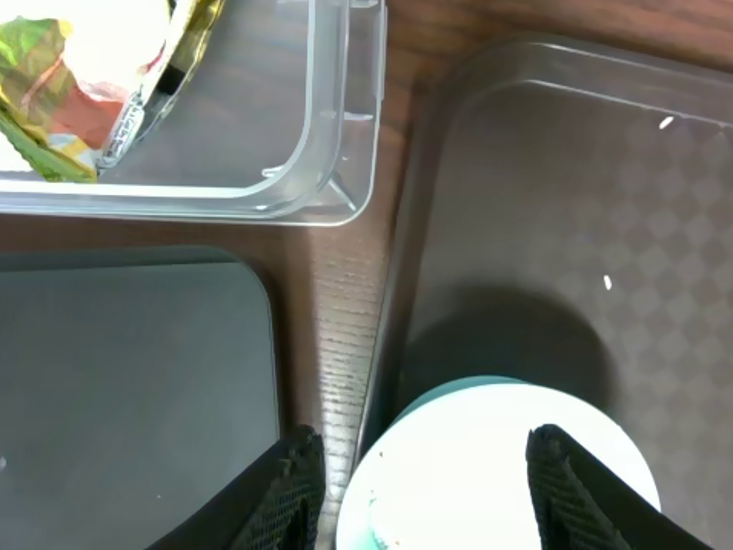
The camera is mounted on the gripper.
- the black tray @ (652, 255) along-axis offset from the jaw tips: 132 millimetres.
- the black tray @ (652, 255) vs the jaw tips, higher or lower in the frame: Higher.
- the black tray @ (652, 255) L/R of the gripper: Right.
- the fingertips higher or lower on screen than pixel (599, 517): Higher.
